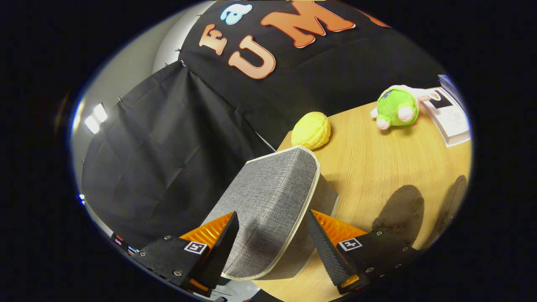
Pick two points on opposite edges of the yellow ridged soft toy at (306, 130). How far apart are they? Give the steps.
Physical span ≈ 14.4 cm
Edge pixels: (291, 130), (331, 130)
Apparent span = 331 - 291 = 40 px
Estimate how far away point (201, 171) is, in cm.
82.8
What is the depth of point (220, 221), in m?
0.117
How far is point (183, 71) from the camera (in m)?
0.859
